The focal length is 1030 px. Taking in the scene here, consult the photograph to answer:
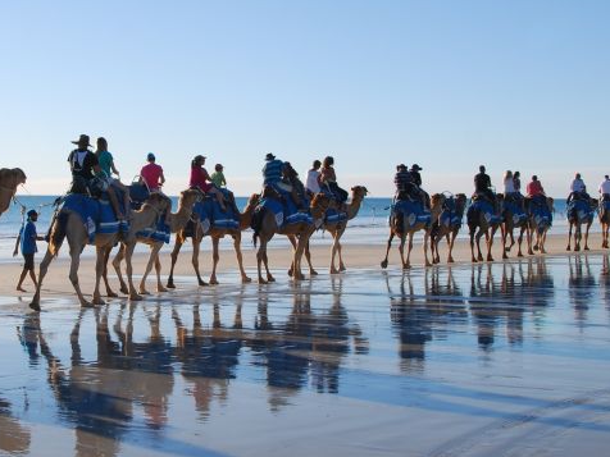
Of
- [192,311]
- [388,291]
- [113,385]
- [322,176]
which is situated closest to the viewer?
[113,385]

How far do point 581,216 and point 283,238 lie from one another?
17.4m

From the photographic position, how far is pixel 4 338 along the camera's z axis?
1245 cm

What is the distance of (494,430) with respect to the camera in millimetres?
7777

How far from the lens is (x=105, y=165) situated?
56.2ft

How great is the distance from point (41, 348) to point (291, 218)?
1184cm

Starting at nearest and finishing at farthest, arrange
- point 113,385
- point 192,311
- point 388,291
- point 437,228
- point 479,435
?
1. point 479,435
2. point 113,385
3. point 192,311
4. point 388,291
5. point 437,228

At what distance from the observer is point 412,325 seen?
46.7 ft

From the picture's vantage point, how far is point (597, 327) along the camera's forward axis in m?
14.0

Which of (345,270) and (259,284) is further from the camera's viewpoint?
(345,270)

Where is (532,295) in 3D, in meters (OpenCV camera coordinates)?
(4.02, 1.18, 19.04)

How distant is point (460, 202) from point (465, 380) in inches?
872

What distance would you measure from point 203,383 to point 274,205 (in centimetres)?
1321

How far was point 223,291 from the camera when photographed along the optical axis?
19853 mm

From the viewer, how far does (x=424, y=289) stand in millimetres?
20313

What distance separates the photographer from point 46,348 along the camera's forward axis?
1165 cm

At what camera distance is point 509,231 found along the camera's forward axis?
110 ft

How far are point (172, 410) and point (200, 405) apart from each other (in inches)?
11.5

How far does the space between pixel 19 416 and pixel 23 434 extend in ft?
2.17

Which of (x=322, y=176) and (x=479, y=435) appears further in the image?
(x=322, y=176)

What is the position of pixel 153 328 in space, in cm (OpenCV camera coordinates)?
(-204, 135, 1379)

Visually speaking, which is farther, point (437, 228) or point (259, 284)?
point (437, 228)

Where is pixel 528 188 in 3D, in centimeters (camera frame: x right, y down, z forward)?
(737, -134, 3535)
